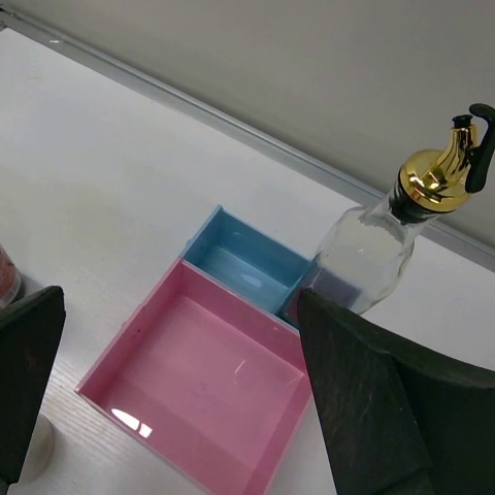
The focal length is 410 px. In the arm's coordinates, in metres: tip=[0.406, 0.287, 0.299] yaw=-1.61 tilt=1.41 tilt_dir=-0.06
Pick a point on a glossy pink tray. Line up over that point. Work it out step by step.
Glossy pink tray: at (202, 375)
Where the gripper would land: (169, 413)
Gap right in the picture ≈ 0.032 m
Gap up in the picture ≈ 0.035 m
Picture right, in the arm's axes = (cos(yaw), sin(yaw)) = (cos(-1.61), sin(-1.61)) = (-0.039, -0.999)
Picture up, in the arm's axes = (-sin(yaw), cos(yaw)) = (0.999, -0.039)
Move = gap right · picture right + gap up · picture up = 0.032 · (-0.039, -0.999) + 0.035 · (0.999, -0.039) = (0.034, -0.033) m
Target = tip + move = (0.406, 0.287) + (0.034, -0.033) = (0.440, 0.254) m
Distance to move = √(0.034² + (-0.033)²) = 0.047 m
Lined up before the move (within 0.02 m)? 0.047 ≥ 0.02, so no
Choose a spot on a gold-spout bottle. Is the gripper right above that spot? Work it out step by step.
Gold-spout bottle: at (358, 265)
Where the gripper would land: (169, 413)
Gap right in the picture ≈ 0.117 m
Gap up in the picture ≈ 0.062 m
Picture right, in the arm's axes = (cos(yaw), sin(yaw)) = (cos(-1.61), sin(-1.61)) = (-0.039, -0.999)
Picture up, in the arm's axes = (-sin(yaw), cos(yaw)) = (0.999, -0.039)
Move = gap right · picture right + gap up · picture up = 0.117 · (-0.039, -0.999) + 0.062 · (0.999, -0.039) = (0.057, -0.119) m
Target = tip + move = (0.406, 0.287) + (0.057, -0.119) = (0.463, 0.168) m
Distance to move = √(0.057² + (-0.119)²) = 0.132 m
Lined up (within 0.02 m)? 0.132 ≥ 0.02, so no
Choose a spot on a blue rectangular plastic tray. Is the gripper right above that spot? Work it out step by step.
Blue rectangular plastic tray: at (249, 262)
Where the gripper would land: (169, 413)
Gap right in the picture ≈ 0.085 m
Gap up in the picture ≈ 0.162 m
Picture right, in the arm's axes = (cos(yaw), sin(yaw)) = (cos(-1.61), sin(-1.61)) = (-0.039, -0.999)
Picture up, in the arm's axes = (-sin(yaw), cos(yaw)) = (0.999, -0.039)
Move = gap right · picture right + gap up · picture up = 0.085 · (-0.039, -0.999) + 0.162 · (0.999, -0.039) = (0.159, -0.091) m
Target = tip + move = (0.406, 0.287) + (0.159, -0.091) = (0.565, 0.196) m
Distance to move = √(0.159² + (-0.091)²) = 0.183 m
Lined up (within 0.02 m)? 0.183 ≥ 0.02, so no
